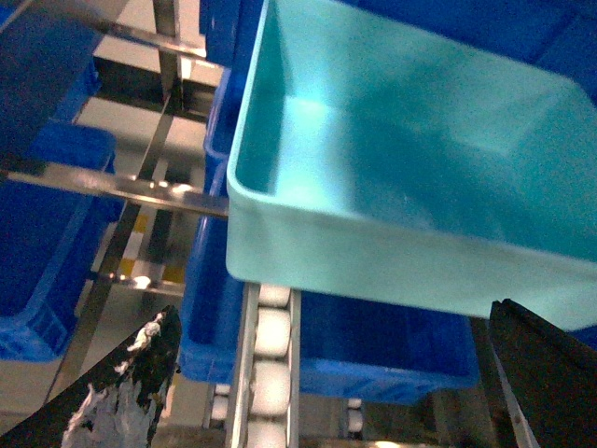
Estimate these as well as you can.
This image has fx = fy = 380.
Question: Does the camera see the spot at pixel (63, 319) from a shorter distance than the spot at pixel (446, 197)? (Y/N)
Answer: N

Question: More than 0.6 m between the camera and the blue bin at (402, 187)? (Y/N)
Answer: N

Question: How far are the spot at pixel (249, 196) and the blue bin at (402, 187) from each other? Report lengths in meters. Leave out the unit.
Answer: 0.223

Question: Is the spot at pixel (249, 196) further away from the camera than the spot at pixel (256, 390)? (Y/N)
Answer: N

